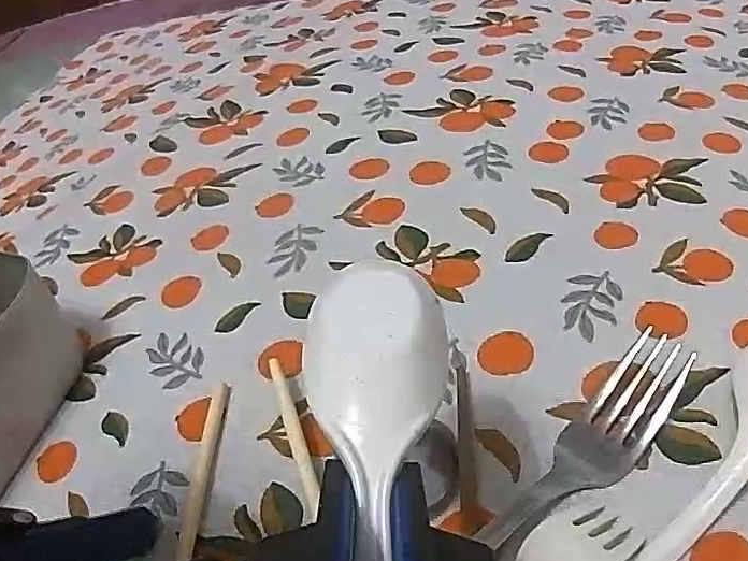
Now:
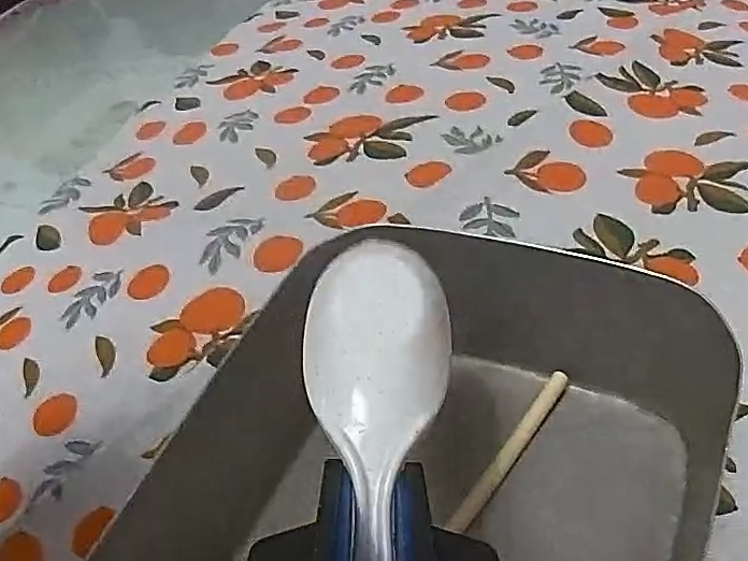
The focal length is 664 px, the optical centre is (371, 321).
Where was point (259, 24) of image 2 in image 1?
[25, 110]
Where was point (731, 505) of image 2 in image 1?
[92, 399]
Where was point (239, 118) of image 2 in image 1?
out of view
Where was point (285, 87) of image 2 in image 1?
[12, 162]
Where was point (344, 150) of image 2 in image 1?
[16, 206]
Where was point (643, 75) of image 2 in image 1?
[226, 112]
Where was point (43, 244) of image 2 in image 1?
out of view
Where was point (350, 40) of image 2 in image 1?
[67, 117]
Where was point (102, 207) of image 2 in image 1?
out of view
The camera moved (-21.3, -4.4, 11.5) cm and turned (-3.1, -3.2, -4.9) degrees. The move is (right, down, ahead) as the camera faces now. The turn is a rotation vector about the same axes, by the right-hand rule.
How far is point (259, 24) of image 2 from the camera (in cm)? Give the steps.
Match in image 1: (25, 110)
Lens distortion: too large to triangulate
Depth by eye ≈ 48.0 cm
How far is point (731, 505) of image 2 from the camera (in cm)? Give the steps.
Match in image 1: (92, 399)
Lens distortion: too large to triangulate
Depth by eye ≈ 16.6 cm
